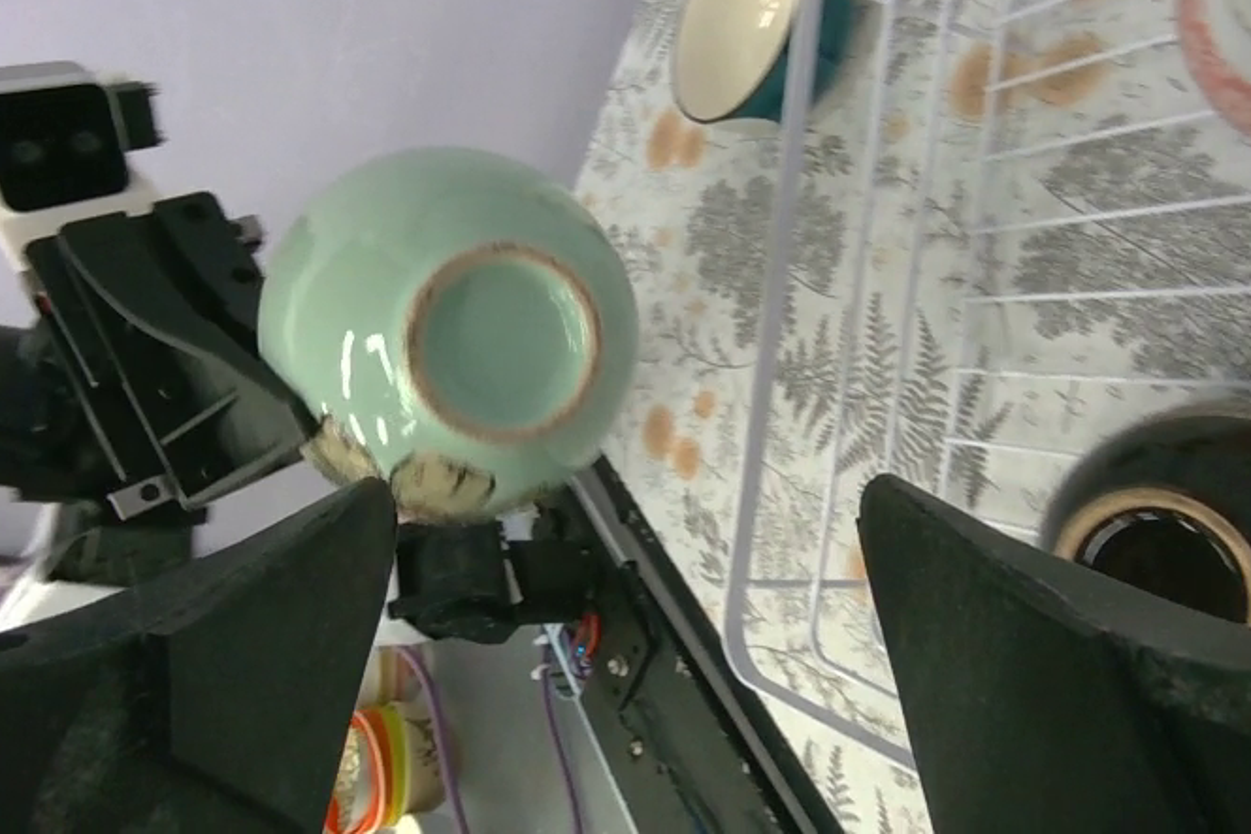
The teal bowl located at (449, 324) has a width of 0.092 m.
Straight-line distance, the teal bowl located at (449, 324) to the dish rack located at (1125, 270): 0.260 m.
